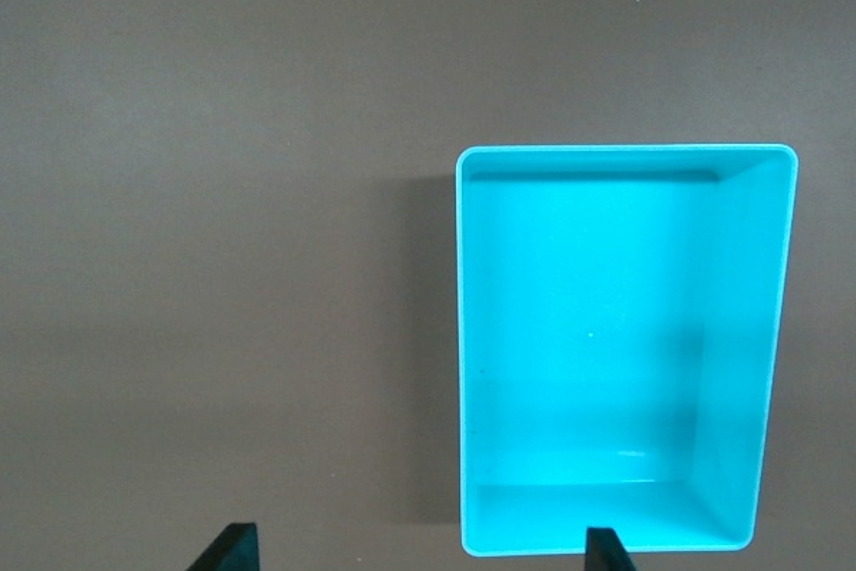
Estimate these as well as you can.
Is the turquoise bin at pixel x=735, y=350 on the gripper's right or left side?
The turquoise bin at pixel x=735, y=350? right.
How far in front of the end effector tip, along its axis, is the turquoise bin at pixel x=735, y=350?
About 299 mm along the axis.
